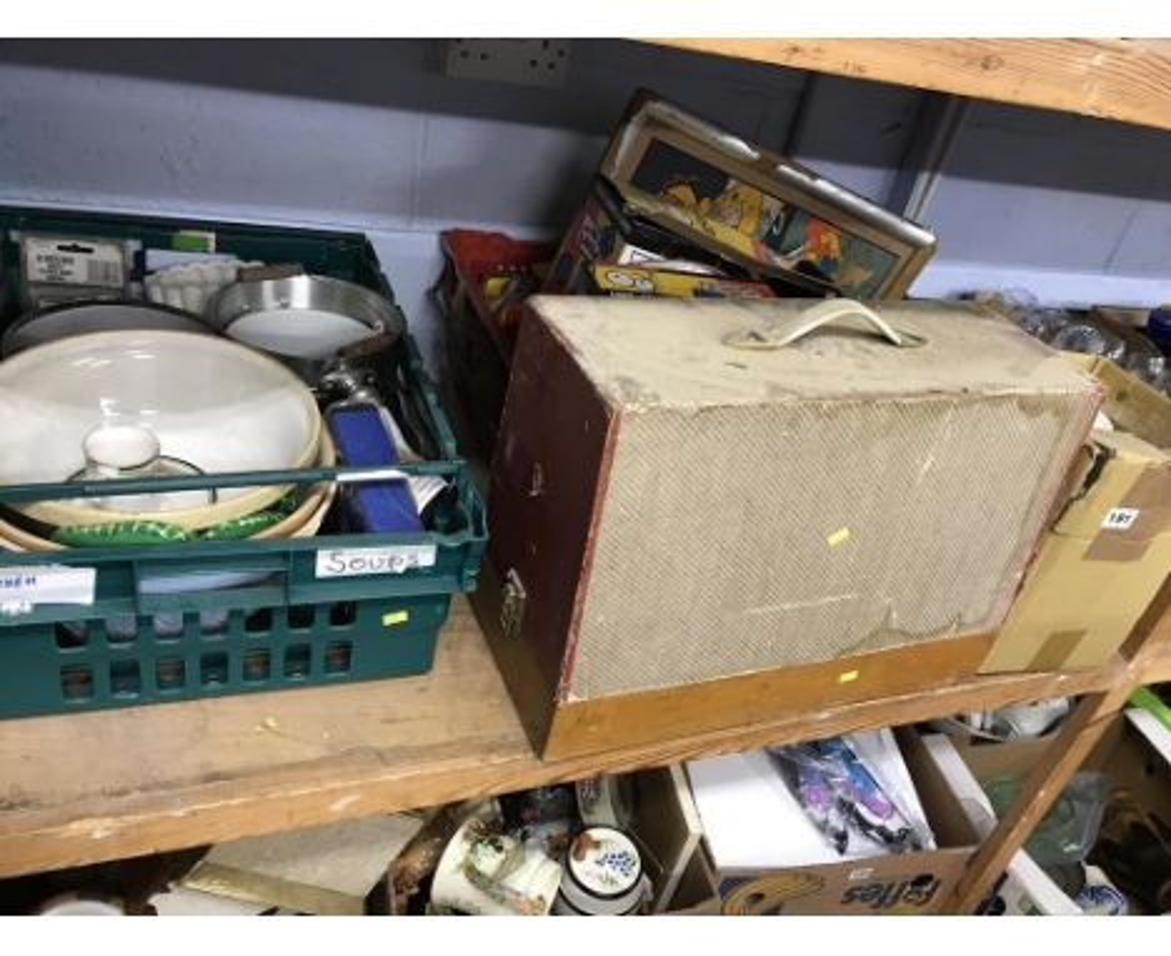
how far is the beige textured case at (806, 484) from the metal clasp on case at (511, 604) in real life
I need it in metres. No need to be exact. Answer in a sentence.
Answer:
The 3D distance between the metal clasp on case at (511, 604) and the beige textured case at (806, 484) comes to 0.3 m.
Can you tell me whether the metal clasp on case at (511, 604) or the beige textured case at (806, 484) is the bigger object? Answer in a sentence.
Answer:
Measured along its longest side, the larger of the metal clasp on case at (511, 604) and the beige textured case at (806, 484) is the beige textured case.
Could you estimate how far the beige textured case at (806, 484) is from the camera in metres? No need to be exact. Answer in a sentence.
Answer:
The beige textured case at (806, 484) sits 1.3 m from the camera.
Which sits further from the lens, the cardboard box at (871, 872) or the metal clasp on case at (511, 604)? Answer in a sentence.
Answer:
Out of the metal clasp on case at (511, 604) and the cardboard box at (871, 872), the one further from the camera is the cardboard box.
